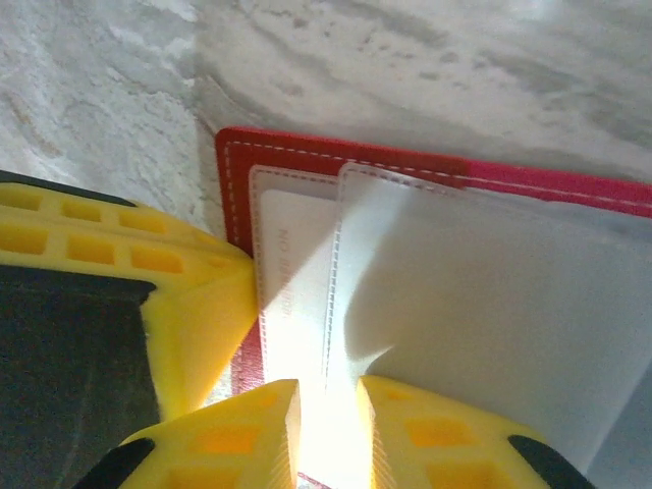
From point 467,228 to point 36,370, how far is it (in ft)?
0.242

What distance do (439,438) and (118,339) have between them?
0.058 metres

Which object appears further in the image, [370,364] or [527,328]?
[370,364]

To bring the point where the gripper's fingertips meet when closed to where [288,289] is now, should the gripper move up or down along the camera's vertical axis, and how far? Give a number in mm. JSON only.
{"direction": "up", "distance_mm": 25}

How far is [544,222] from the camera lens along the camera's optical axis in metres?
0.063

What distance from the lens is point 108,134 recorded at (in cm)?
12.1

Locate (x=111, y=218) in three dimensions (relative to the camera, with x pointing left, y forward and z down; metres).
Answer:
(0.049, 0.090, -0.006)

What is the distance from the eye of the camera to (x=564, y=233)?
62 millimetres

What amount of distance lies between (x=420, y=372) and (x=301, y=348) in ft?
0.104

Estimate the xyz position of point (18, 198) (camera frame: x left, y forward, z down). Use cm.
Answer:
(6.5, 8.4, -1.0)

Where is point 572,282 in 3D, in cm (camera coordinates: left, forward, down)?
(-3.9, 6.3, 0.6)

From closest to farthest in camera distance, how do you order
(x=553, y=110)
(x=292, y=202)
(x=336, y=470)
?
(x=553, y=110), (x=292, y=202), (x=336, y=470)

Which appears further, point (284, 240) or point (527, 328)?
point (284, 240)

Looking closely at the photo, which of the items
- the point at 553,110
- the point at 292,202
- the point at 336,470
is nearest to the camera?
the point at 553,110

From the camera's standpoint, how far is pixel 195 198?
0.111 m

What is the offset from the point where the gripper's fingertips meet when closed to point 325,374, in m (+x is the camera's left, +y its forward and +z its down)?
(0.002, 0.007, -0.003)

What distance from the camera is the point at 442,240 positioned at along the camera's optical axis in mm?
72

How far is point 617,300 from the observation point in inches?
2.39

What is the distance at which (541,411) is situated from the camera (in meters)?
0.073

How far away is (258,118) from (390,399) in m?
0.066

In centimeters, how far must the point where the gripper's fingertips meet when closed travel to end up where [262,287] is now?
3.1

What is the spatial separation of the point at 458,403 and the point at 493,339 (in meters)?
0.014

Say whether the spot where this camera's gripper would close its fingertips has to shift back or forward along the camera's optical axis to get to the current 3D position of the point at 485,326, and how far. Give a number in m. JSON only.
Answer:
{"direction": "back", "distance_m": 0.020}

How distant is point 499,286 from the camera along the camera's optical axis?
2.73 inches

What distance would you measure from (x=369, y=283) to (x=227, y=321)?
0.109 ft

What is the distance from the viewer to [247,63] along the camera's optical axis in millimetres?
86
